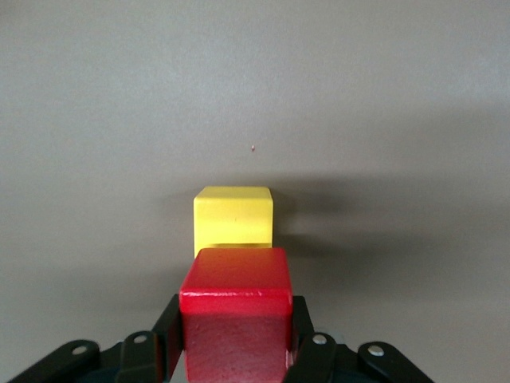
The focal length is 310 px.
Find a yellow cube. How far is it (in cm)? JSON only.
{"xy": [233, 219], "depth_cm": 18.5}
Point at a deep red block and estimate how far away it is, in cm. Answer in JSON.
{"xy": [235, 311], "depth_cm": 13.6}
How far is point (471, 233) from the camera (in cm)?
24.3
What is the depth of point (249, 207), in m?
0.18
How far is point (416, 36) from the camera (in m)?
0.21
